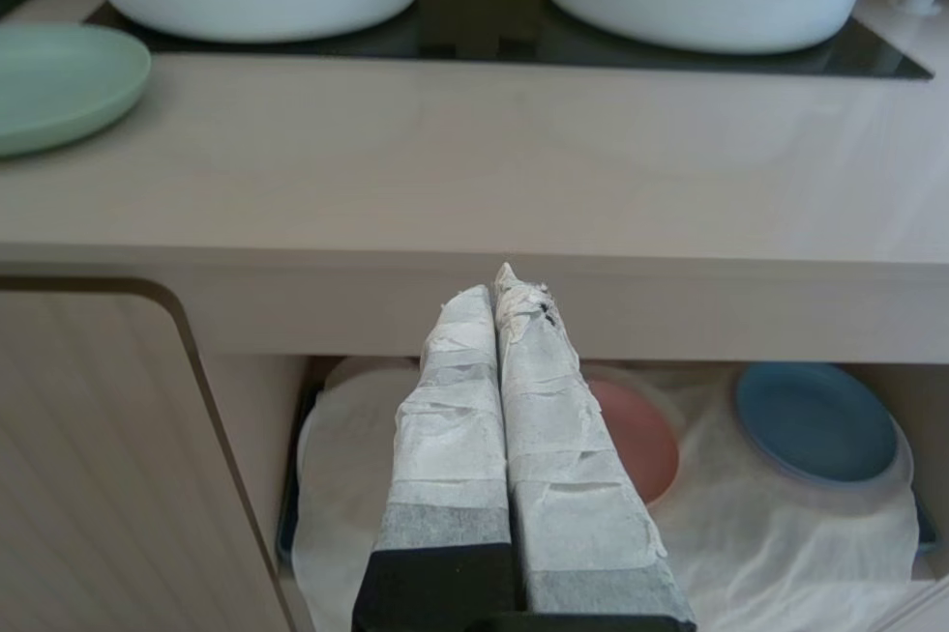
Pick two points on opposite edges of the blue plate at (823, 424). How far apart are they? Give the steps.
Real size ≈ 19.7 cm
Endpoints: (742, 424), (892, 424)
Size in the image = 892 - 742 = 150 px
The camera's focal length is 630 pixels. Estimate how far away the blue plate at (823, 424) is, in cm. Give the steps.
Distance = focal length × real size / size in the image = 630 × 19.7 / 150 = 82.7 cm
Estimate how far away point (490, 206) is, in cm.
39.8
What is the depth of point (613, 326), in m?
0.416
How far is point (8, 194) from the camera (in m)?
0.383
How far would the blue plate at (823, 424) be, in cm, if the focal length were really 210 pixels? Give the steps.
Distance = focal length × real size / size in the image = 210 × 19.7 / 150 = 27.6 cm
